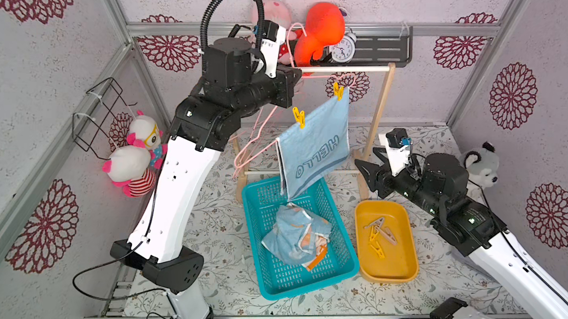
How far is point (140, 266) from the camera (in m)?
0.495
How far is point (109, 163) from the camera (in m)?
0.853
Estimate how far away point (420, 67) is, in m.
1.087
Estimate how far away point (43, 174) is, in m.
0.622
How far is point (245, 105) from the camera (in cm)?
49.2
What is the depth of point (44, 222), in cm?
66.8
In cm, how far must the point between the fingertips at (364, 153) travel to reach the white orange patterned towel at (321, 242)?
35.0
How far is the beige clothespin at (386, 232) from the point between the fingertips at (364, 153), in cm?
36.1
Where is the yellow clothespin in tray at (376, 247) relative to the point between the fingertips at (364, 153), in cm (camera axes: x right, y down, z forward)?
8.3, 28.3, 21.0
